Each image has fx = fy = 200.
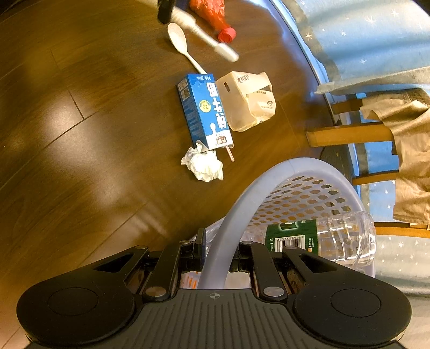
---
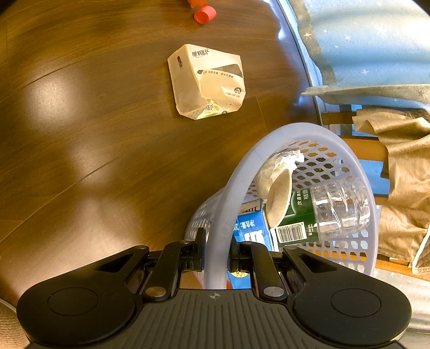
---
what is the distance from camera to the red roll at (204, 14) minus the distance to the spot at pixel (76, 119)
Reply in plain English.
It's 73 mm farther away.
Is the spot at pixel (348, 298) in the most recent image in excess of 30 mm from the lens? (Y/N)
Y.
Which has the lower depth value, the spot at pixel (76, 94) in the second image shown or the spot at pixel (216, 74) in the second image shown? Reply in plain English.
Going with the spot at pixel (76, 94) in the second image shown.
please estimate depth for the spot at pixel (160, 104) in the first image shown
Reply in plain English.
It's about 271 mm away.
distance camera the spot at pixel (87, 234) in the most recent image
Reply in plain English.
I'd estimate 201 mm.
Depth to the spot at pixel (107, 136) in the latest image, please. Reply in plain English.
It's roughly 210 mm from the lens.
